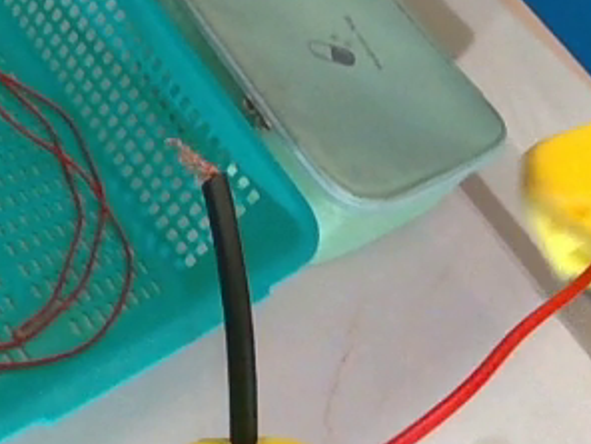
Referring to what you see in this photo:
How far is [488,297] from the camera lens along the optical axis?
663 millimetres

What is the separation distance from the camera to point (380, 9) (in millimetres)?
652

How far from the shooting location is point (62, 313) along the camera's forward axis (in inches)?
17.97

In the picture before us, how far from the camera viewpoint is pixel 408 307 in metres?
0.610

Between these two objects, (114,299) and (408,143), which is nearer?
(114,299)

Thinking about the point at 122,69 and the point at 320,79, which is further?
the point at 320,79

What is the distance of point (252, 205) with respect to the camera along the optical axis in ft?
1.530

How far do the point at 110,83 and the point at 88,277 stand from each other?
0.130 metres

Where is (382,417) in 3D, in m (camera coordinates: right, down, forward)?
(0.057, 0.131, 0.540)

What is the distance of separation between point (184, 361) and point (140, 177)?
4.85 inches

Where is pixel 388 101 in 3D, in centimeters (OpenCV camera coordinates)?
(6.8, -9.1, 59.2)

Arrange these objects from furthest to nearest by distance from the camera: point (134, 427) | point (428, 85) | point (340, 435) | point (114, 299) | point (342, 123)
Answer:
point (428, 85) > point (342, 123) > point (340, 435) > point (114, 299) > point (134, 427)

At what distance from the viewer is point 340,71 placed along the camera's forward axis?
0.584 m

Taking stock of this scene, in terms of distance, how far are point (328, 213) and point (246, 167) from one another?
3.27 inches

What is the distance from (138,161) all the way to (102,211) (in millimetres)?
40

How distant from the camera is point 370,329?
57.8 cm

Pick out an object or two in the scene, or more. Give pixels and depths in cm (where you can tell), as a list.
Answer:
- pale green box (334, 75): 57.7 cm
- teal basket (96, 377): 33.6 cm
- black cable (230, 295)

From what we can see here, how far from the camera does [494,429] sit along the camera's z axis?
1.927 ft
